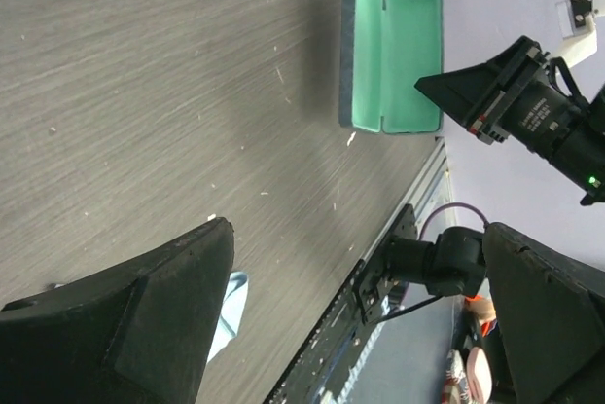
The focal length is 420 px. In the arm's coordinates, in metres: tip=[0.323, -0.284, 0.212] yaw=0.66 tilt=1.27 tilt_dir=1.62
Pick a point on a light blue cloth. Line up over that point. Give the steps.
Light blue cloth: at (233, 306)
Where the gripper would land: (66, 207)
Offset right in the image ≈ 0.130 m
Offset up in the image ≈ -0.089 m
Image right, in the arm's axes = (cos(yaw), sin(yaw)) = (cos(0.66), sin(0.66)) = (0.790, 0.613)
Image up, in the arm's axes = (-sin(yaw), cos(yaw)) = (-0.613, 0.790)
Move = offset right × image right + offset up × image up = 0.130 × (0.790, 0.613) + (-0.089) × (-0.613, 0.790) = (0.157, 0.009) m
Goal = tip + move = (0.323, -0.284) + (0.157, 0.009) = (0.480, -0.275) m
Distance to move = √(0.157² + 0.009²) = 0.157 m
Lined up already (within 0.02 m)? 0.157 ≥ 0.02, so no
